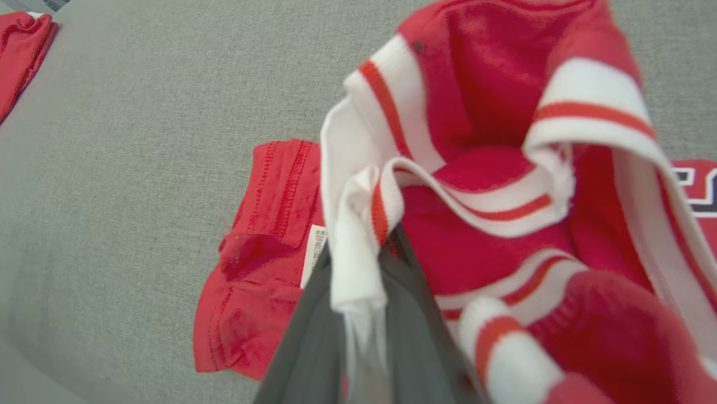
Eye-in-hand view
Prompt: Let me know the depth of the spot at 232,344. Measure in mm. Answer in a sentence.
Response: From the viewpoint of this photo, the spot at 232,344 is 189 millimetres away.

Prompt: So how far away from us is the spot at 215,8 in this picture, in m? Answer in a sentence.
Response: The range from the camera to the spot at 215,8 is 0.311 metres.

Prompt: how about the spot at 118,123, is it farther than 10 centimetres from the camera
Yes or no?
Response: Yes

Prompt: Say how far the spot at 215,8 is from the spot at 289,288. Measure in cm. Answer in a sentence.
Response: Going straight from the spot at 215,8 to the spot at 289,288 covers 28.0 centimetres.

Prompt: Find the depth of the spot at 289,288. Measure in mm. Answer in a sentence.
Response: Looking through the camera, the spot at 289,288 is about 182 millimetres away.

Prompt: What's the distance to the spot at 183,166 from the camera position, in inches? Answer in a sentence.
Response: The estimated depth of the spot at 183,166 from the camera is 10.1 inches.

